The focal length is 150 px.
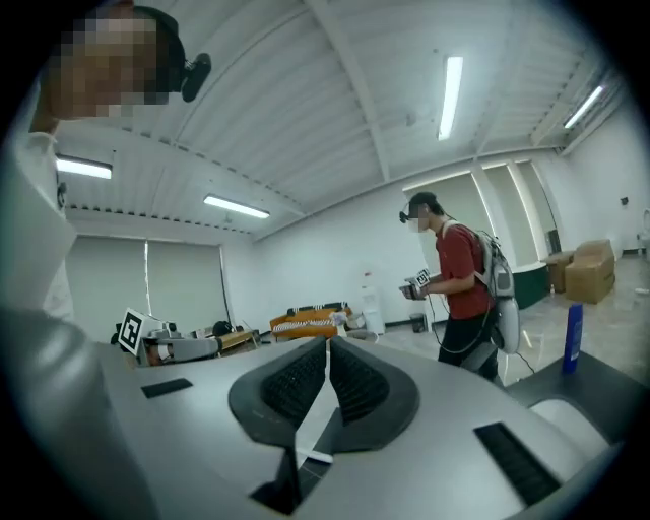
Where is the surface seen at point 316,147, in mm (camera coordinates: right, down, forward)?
(-160, -1574, 1853)

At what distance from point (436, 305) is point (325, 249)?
7.898 feet

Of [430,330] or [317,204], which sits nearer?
[430,330]

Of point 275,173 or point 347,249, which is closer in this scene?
point 275,173

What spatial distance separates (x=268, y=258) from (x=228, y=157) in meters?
2.860

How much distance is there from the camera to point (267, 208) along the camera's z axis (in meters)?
3.174

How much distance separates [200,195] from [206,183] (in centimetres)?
40.2

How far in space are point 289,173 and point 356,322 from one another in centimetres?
278.3

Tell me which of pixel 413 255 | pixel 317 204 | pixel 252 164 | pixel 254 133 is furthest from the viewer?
pixel 317 204

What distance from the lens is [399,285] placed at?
9.001 ft

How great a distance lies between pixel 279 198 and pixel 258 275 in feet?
7.970

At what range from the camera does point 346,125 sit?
1.557 m

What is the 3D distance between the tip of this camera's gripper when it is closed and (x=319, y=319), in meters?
3.201

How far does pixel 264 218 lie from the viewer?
12.034 feet

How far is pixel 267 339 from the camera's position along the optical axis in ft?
10.997

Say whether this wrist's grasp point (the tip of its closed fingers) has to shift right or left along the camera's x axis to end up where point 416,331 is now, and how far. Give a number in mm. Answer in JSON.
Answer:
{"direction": "right", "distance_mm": 1516}

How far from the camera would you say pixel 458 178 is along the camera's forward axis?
229.6cm

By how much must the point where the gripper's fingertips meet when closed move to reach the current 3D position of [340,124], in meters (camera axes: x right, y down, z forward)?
(0.167, -1.745, 1.424)

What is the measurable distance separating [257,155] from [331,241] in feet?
7.150

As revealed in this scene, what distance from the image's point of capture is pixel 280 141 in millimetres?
1610

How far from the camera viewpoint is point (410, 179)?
2680 millimetres

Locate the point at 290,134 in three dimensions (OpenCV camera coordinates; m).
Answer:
(-0.452, -1.546, 1.542)

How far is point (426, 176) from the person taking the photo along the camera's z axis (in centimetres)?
254.9

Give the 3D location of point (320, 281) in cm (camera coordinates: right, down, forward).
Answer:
(-16.8, 48.8, 345.0)

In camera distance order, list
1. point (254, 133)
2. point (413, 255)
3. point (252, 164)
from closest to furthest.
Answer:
point (254, 133) → point (252, 164) → point (413, 255)

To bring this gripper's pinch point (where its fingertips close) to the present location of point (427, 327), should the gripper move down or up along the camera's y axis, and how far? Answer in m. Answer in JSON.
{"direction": "down", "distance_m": 1.059}

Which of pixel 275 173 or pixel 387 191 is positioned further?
pixel 387 191
